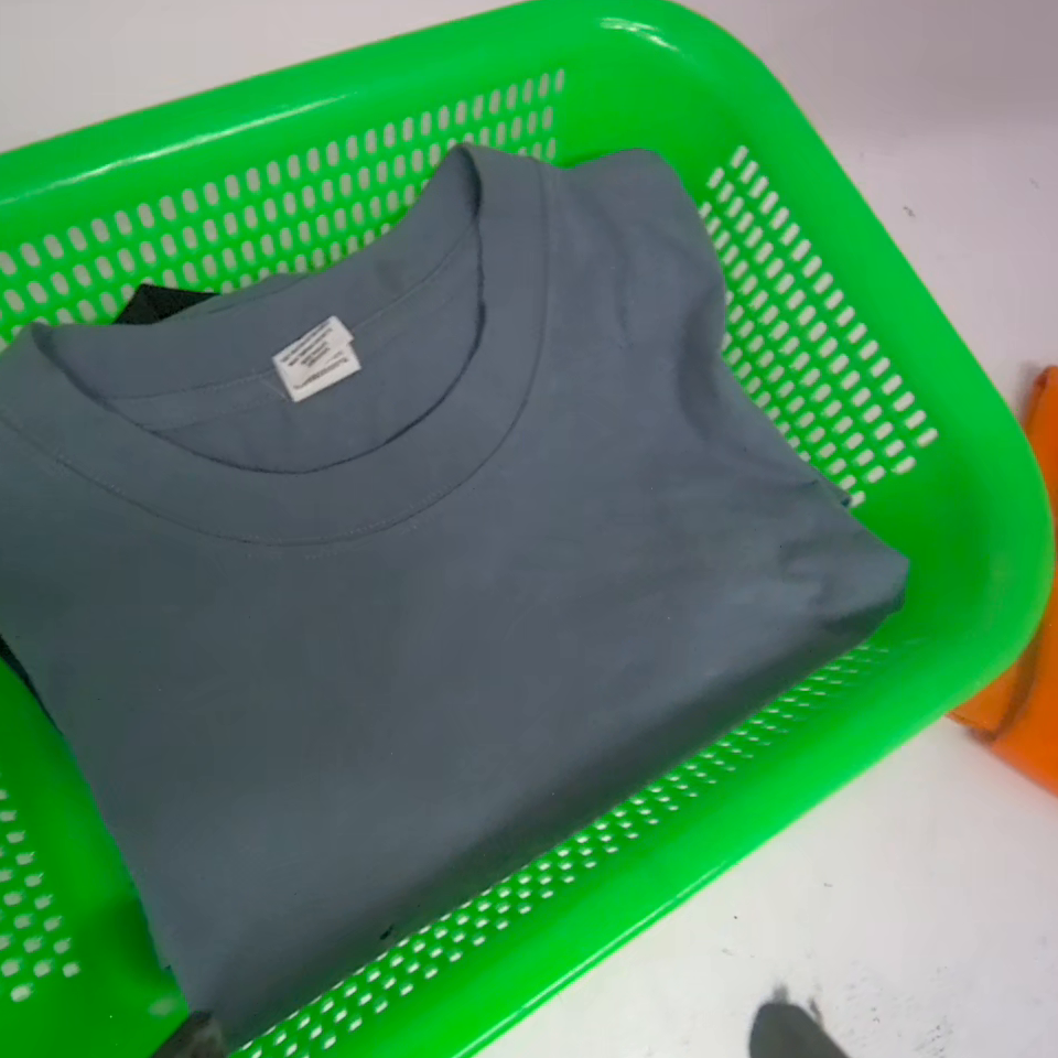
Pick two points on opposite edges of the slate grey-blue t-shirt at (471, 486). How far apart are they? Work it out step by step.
Actual size: about 26.3 cm
Endpoints: (61, 729), (721, 340)
Size in pixels = sqrt((721 - 61)^2 + (729 - 340)^2) = 766 px
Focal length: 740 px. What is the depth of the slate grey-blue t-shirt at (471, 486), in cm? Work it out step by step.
Distance from the camera = focal length * actual size / size in pixels = 740 * 26.3 / 766 = 25.4 cm
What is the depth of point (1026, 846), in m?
0.320
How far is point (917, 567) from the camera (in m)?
0.267
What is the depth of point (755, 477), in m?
0.277
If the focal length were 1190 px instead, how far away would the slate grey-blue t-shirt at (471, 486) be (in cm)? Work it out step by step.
Distance from the camera = focal length * actual size / size in pixels = 1190 * 26.3 / 766 = 40.9 cm
